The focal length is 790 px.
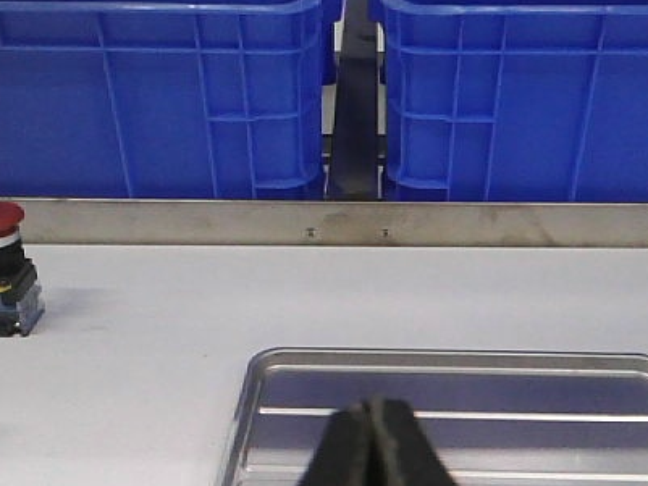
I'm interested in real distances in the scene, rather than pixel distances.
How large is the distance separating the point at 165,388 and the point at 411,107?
0.837 feet

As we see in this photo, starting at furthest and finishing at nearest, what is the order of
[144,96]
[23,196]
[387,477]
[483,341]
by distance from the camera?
[23,196], [144,96], [483,341], [387,477]

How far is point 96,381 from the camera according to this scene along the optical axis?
455mm

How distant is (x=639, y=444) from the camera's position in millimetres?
392

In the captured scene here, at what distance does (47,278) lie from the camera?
0.57 m

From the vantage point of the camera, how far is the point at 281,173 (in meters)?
0.59

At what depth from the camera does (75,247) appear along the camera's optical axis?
0.61m

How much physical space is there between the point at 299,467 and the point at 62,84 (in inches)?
12.84

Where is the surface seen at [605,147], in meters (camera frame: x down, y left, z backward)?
(-0.068, -0.200, -0.561)

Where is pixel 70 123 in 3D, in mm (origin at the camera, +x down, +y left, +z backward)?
(-85, 180, -577)

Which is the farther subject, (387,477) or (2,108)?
(2,108)

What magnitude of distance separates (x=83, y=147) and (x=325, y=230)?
18.6cm

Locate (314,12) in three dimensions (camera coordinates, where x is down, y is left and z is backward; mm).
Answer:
(-153, 6, -530)

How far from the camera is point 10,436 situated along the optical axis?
16.32 inches

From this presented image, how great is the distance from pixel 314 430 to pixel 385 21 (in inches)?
11.06

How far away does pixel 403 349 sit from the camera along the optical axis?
1.522ft

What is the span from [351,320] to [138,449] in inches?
6.32

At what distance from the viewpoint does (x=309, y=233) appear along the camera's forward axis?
60.1 cm

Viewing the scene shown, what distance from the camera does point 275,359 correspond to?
0.46 m

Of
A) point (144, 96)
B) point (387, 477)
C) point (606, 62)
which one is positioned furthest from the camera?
point (144, 96)

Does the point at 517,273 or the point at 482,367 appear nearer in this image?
the point at 482,367

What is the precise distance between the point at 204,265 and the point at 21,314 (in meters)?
0.13

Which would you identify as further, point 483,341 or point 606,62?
point 606,62
